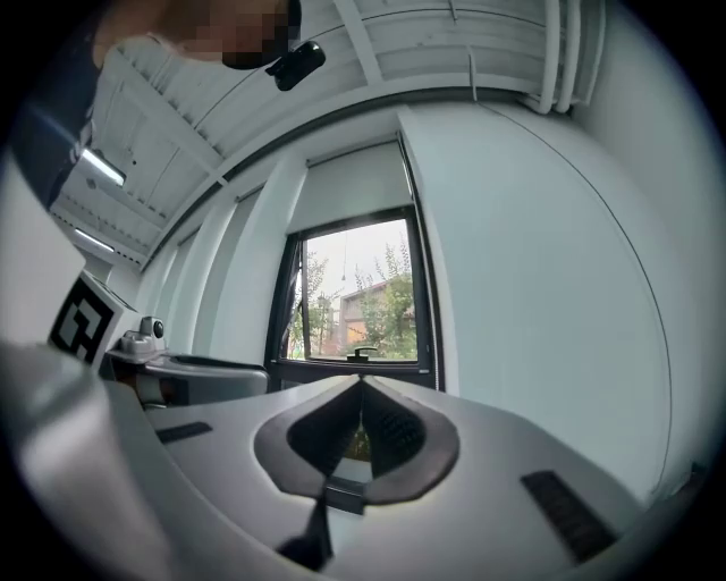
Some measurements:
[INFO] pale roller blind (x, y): column 352, row 187
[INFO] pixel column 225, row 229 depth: 131 centimeters
